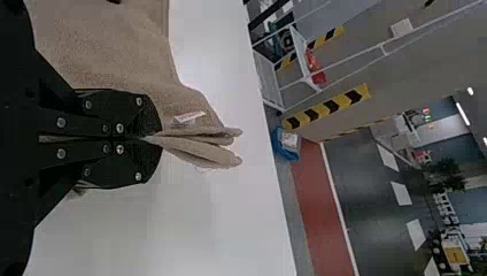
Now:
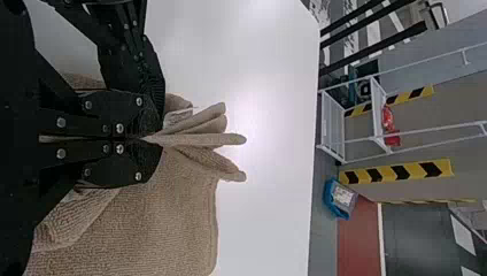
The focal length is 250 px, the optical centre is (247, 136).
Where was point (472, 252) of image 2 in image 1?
[396, 169]
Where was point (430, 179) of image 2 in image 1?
[354, 106]
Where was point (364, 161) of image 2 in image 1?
[300, 105]
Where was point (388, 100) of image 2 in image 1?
[309, 46]
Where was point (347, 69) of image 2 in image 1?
[267, 26]
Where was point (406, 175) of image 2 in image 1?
[336, 107]
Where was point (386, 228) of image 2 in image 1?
[331, 162]
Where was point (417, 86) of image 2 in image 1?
[329, 29]
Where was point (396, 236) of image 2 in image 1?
[340, 167]
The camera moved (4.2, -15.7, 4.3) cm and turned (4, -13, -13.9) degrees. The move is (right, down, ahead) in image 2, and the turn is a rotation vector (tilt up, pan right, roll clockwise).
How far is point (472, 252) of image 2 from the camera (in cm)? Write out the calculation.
In image 1: (396, 169)
Lens distortion: small
Without the rotation = (396, 169) rotated by (-4, 13, 13.9) degrees = (472, 245)
Shift in y = 245 − 252 = -7 px, too small to triangulate
Depth by eye ≈ 587.1 cm
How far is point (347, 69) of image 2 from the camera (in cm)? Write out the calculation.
In image 1: (267, 26)
Lens distortion: small
Without the rotation = (267, 26) rotated by (-4, 13, 13.9) degrees = (349, 56)
Shift in y = 56 − 69 = -13 px
Pixels from centre = 56 − 136 = -80 px
Depth = (focal length × move down − pixels from centre × move ahead) / shift = (250 × (-15.7) − (-80) × 4.3) / (-13) = (-3925 − (-344)) / (-13) = -3581 / (-13) = 275.5 cm
